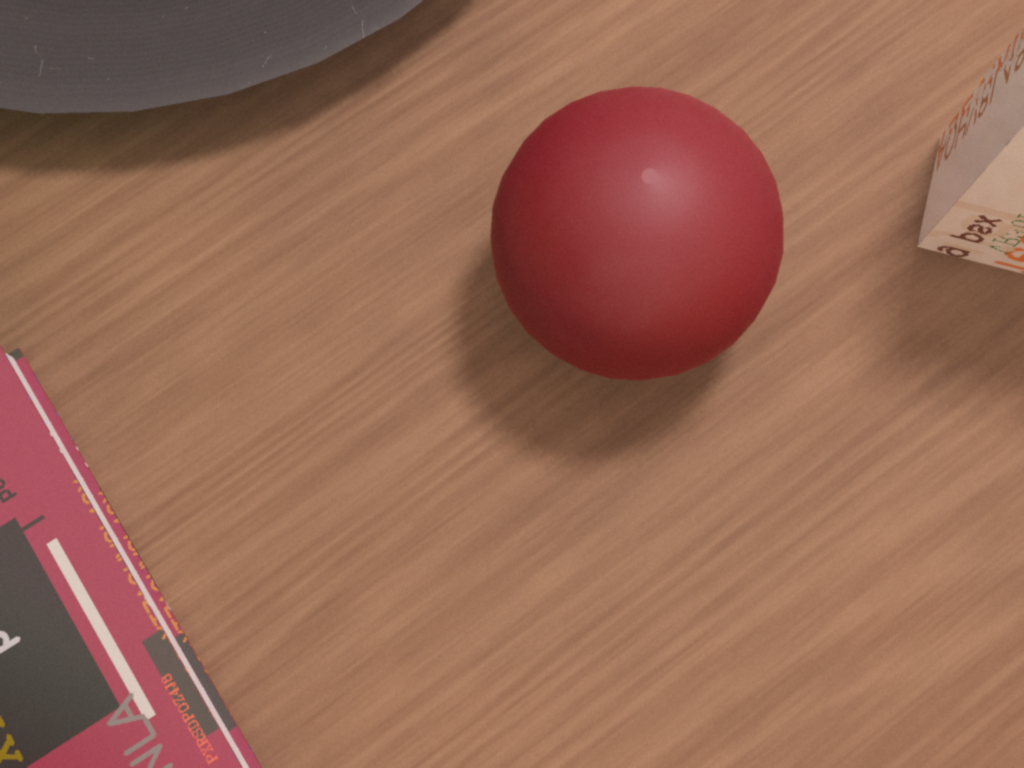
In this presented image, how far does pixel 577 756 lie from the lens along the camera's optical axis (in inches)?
9.65

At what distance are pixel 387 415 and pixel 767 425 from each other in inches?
3.17

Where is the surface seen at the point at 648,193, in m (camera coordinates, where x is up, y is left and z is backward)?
(0.033, -0.024, -0.213)

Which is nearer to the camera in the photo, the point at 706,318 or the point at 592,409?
the point at 706,318

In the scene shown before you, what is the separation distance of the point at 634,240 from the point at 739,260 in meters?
0.020

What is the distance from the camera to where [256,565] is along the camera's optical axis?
255mm

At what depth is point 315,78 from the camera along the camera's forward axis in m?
0.282

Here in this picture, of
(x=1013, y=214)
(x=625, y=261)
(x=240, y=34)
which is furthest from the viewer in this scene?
(x=240, y=34)

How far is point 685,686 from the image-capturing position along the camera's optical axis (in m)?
0.248

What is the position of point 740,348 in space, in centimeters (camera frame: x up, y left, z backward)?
(0.8, -4.9, -26.5)

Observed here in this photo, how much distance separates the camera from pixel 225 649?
0.823 ft

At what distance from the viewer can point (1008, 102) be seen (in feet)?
0.743

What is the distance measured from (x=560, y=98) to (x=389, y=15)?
43mm

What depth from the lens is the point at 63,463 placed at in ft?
0.801

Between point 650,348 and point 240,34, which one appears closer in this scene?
point 650,348

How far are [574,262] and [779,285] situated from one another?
70mm

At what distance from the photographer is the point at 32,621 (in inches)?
9.32
